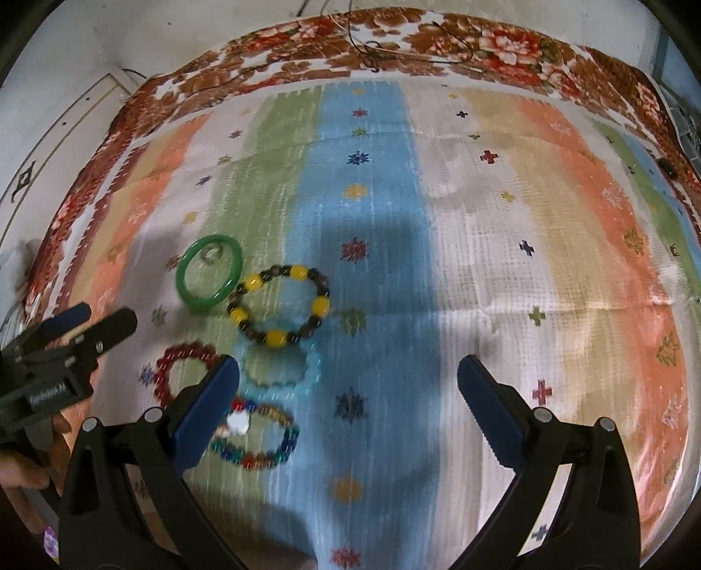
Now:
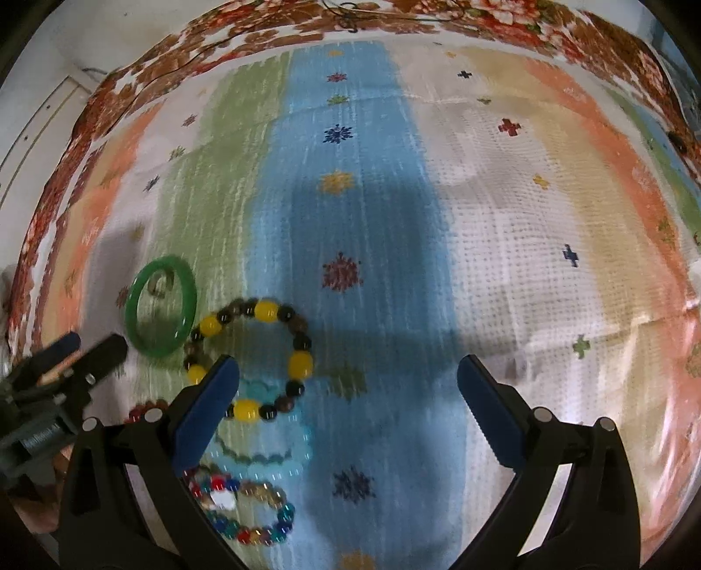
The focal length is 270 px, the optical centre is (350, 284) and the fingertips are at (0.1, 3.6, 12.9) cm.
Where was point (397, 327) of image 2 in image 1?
[391, 287]
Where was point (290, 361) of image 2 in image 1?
[314, 303]
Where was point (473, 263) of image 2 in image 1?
[447, 248]
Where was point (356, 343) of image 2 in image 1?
[361, 295]
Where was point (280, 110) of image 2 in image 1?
[314, 135]
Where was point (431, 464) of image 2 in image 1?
[413, 392]
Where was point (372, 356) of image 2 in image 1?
[372, 304]
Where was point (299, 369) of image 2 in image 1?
[320, 308]
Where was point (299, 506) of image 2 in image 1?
[304, 426]
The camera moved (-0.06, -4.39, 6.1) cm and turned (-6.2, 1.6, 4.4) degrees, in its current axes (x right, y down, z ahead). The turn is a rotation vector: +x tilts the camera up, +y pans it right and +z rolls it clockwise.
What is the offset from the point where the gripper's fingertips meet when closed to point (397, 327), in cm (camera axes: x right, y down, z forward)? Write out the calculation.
In image 1: (391, 287)
Lens distortion: small
Corrected for the turn = (391, 287) rotated by (6.2, -1.6, -4.4) degrees = (382, 255)
Shift in y = 255 − 327 = -72 px
Pixels from centre = 255 − 284 = -29 px
Depth = (focal length × move down − pixels from centre × move ahead) ÷ shift = (270 × (-4.39) − (-29) × 6.1) ÷ (-72) = (-1185.3 − (-176.9)) ÷ (-72) = -1008.4 ÷ (-72) = 14.0 cm
Right of the camera = (x − centre x) × depth ÷ focal length = (397 − 350) × 14.0 ÷ 270 = 2.4 cm
Down from the camera = (y − centre y) × depth ÷ focal length = (327 − 284) × 14.0 ÷ 270 = 2.2 cm
From the fingertips = (right, down, depth) − fingertips = (2.4, 2.2, 14.0) − (0.1, 3.6, 12.9) = (2.3, -1.4, 1.1) cm
Between the fingers? maybe
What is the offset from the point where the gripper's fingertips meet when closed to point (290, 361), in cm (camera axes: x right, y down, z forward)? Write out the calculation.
In image 1: (314, 303)
Lens distortion: small
Corrected for the turn = (314, 303) rotated by (6.2, -1.6, -4.4) degrees = (307, 277)
Shift in y = 277 − 361 = -84 px
Pixels from centre = 277 − 284 = -7 px
Depth = (focal length × move down − pixels from centre × move ahead) ÷ shift = (270 × (-4.39) − (-7) × 6.1) ÷ (-84) = (-1185.3 − (-42.7)) ÷ (-84) = -1142.6 ÷ (-84) = 13.6 cm
Right of the camera ≈ -3.2 cm
Down from the camera ≈ 4.1 cm
From the fingertips = (right, down, depth) − fingertips = (-3.2, 4.1, 13.6) − (0.1, 3.6, 12.9) = (-3.3, 0.5, 0.7) cm
Between the fingers? maybe
